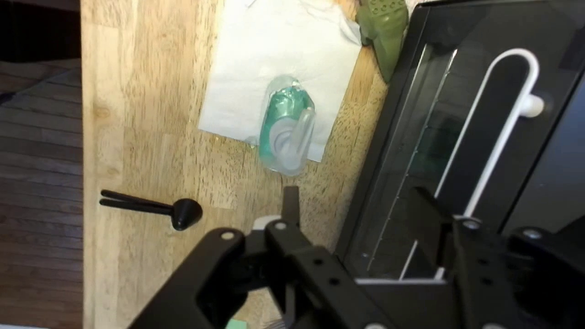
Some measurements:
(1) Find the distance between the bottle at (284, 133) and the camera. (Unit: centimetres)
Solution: 24 centimetres
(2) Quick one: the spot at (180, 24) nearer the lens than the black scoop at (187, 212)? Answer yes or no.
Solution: yes
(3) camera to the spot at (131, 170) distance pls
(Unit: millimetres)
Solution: 384 millimetres
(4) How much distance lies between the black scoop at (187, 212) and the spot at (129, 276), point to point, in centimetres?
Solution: 13 centimetres
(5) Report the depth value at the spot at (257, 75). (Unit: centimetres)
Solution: 35 centimetres
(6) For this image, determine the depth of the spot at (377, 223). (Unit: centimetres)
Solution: 36 centimetres
